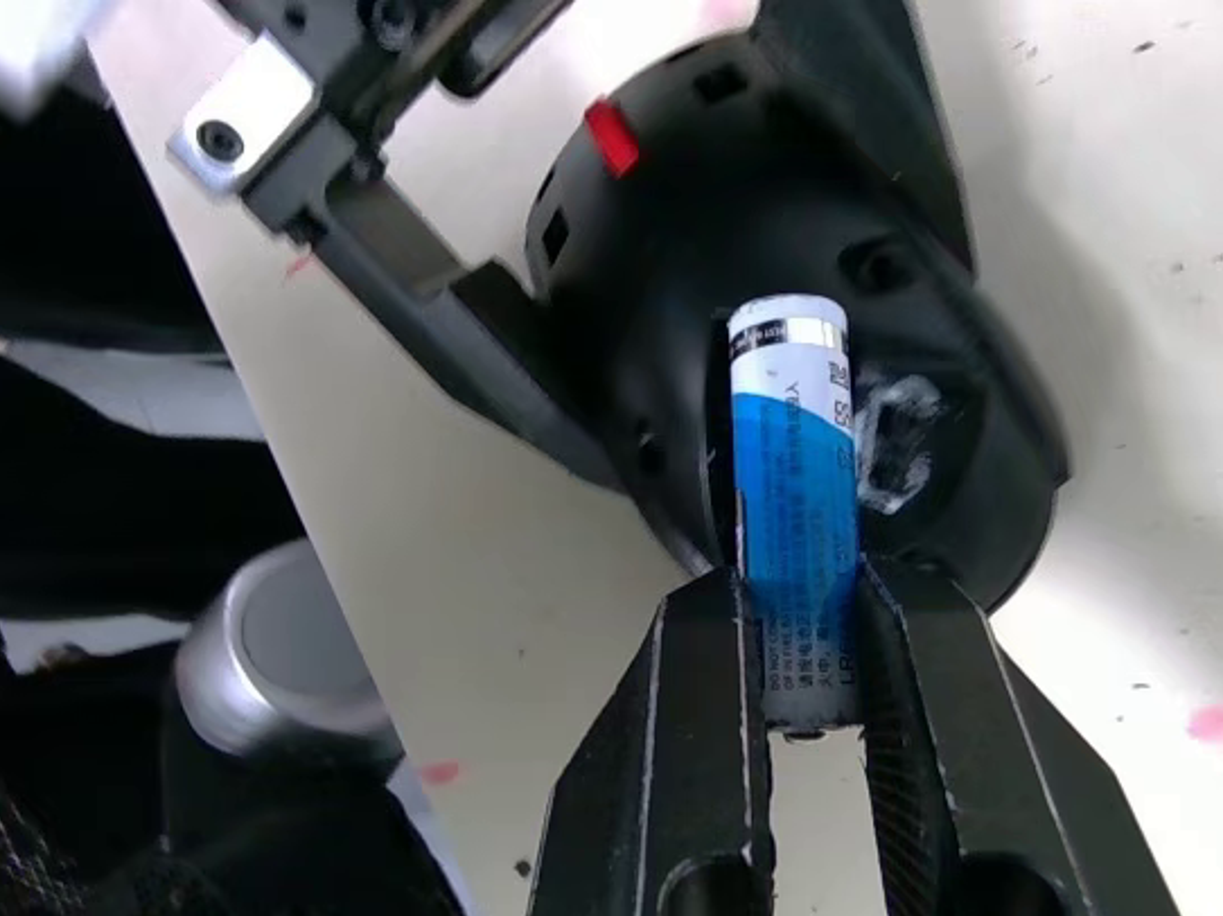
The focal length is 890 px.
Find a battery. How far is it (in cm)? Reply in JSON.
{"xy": [793, 445], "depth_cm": 9.9}
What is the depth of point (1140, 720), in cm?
12.8
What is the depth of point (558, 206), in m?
0.145
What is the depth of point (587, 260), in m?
0.136
